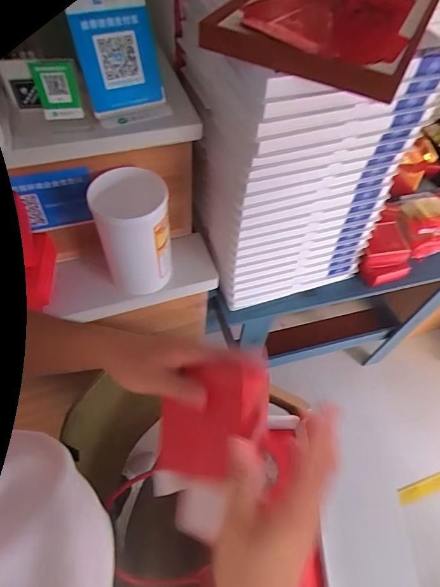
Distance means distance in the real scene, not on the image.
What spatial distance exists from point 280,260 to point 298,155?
254 millimetres

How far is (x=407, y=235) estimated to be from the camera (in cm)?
91.7

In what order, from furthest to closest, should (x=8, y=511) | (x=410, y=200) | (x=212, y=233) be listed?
1. (x=410, y=200)
2. (x=212, y=233)
3. (x=8, y=511)

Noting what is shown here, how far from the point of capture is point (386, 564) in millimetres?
1368

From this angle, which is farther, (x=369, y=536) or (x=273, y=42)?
(x=369, y=536)

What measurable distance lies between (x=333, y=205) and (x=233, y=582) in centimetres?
60.9

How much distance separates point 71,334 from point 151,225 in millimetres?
276

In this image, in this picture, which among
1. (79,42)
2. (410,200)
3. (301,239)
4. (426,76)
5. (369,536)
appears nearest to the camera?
(79,42)

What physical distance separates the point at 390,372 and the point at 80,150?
4.845 feet

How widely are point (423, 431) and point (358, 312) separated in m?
0.55

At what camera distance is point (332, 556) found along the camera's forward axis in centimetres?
141.7

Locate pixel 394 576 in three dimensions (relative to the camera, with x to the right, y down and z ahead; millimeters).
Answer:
(635, 1028, 1349)

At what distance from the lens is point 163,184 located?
0.61 m

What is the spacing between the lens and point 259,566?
0.787 ft

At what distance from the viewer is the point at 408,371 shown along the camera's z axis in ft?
5.17

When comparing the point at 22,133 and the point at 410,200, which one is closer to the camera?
the point at 22,133

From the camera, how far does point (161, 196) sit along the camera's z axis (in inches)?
23.35

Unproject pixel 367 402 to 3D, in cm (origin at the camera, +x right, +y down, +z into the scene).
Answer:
(60.7, 44.8, 152.4)

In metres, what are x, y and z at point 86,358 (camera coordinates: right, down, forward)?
(-0.126, 0.061, 0.350)

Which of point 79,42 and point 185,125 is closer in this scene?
point 79,42

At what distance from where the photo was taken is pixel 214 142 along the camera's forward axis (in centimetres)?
65.8

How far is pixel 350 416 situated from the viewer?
1530 mm

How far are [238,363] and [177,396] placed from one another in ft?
0.21
